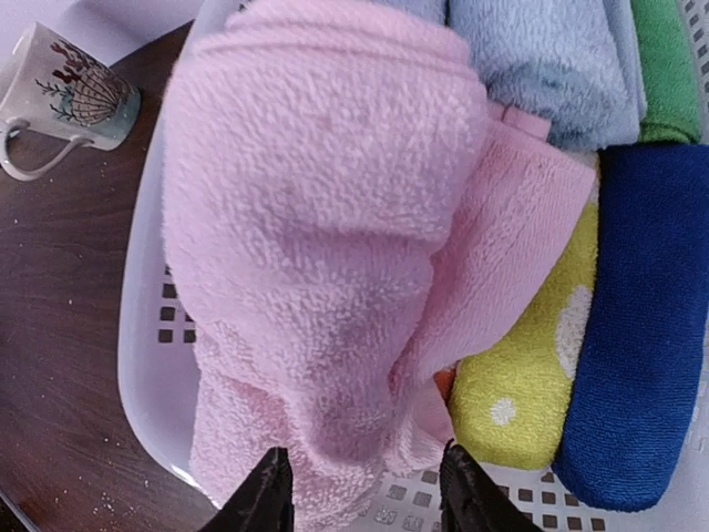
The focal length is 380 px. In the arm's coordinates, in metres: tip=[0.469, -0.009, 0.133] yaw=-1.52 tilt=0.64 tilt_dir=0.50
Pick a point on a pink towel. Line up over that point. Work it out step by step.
Pink towel: at (338, 146)
Going straight down, the gripper lands at: (371, 458)
Error right in the picture ≈ 0.006 m, ignoring height (the point only appears left of the landing spot because of the viewpoint)
Error up in the picture ≈ 0.074 m
Picture right, in the arm's axes = (cos(yaw), sin(yaw)) = (cos(-1.52), sin(-1.52)) = (0.051, -0.999)
Picture up, in the arm's axes = (-sin(yaw), cos(yaw)) = (0.999, 0.051)
Move = error right · picture right + error up · picture up = 0.006 · (0.051, -0.999) + 0.074 · (0.999, 0.051) = (0.074, -0.002) m
Goal = tip + move = (0.469, -0.009) + (0.074, -0.002) = (0.543, -0.011) m
Distance to move = √(0.074² + (-0.002)²) = 0.074 m
Already lined up (within 0.02 m)? 0.074 ≥ 0.02, so no
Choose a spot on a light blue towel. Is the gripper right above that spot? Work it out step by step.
Light blue towel: at (545, 54)
Going straight down, the gripper lands at: (371, 458)
Error right in the picture ≈ 0.057 m
Error up in the picture ≈ 0.108 m
Picture right, in the arm's axes = (cos(yaw), sin(yaw)) = (cos(-1.52), sin(-1.52)) = (0.051, -0.999)
Picture up, in the arm's axes = (-sin(yaw), cos(yaw)) = (0.999, 0.051)
Move = error right · picture right + error up · picture up = 0.057 · (0.051, -0.999) + 0.108 · (0.999, 0.051) = (0.111, -0.051) m
Goal = tip + move = (0.469, -0.009) + (0.111, -0.051) = (0.580, -0.060) m
Distance to move = √(0.111² + (-0.051)²) = 0.122 m
Lined up (within 0.02 m)? 0.122 ≥ 0.02, so no
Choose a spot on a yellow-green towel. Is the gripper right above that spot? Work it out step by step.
Yellow-green towel: at (511, 396)
Going straight down, the gripper lands at: (371, 458)
Error right in the picture ≈ 0.042 m
Error up in the picture ≈ 0.011 m
Picture right, in the arm's axes = (cos(yaw), sin(yaw)) = (cos(-1.52), sin(-1.52)) = (0.051, -0.999)
Picture up, in the arm's axes = (-sin(yaw), cos(yaw)) = (0.999, 0.051)
Move = error right · picture right + error up · picture up = 0.042 · (0.051, -0.999) + 0.011 · (0.999, 0.051) = (0.013, -0.041) m
Goal = tip + move = (0.469, -0.009) + (0.013, -0.041) = (0.482, -0.050) m
Distance to move = √(0.013² + (-0.041)²) = 0.043 m
Lined up (within 0.02 m)? 0.043 ≥ 0.02, so no
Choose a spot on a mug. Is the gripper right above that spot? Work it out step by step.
Mug: at (58, 93)
Going straight down, the gripper lands at: (371, 458)
Error right in the picture ≈ -0.264 m
Error up in the picture ≈ 0.216 m
Picture right, in the arm's axes = (cos(yaw), sin(yaw)) = (cos(-1.52), sin(-1.52)) = (0.051, -0.999)
Picture up, in the arm's axes = (-sin(yaw), cos(yaw)) = (0.999, 0.051)
Move = error right · picture right + error up · picture up = -0.264 · (0.051, -0.999) + 0.216 · (0.999, 0.051) = (0.202, 0.275) m
Goal = tip + move = (0.469, -0.009) + (0.202, 0.275) = (0.671, 0.266) m
Distance to move = √(0.202² + 0.275²) = 0.341 m
Lined up (within 0.02 m)? 0.341 ≥ 0.02, so no
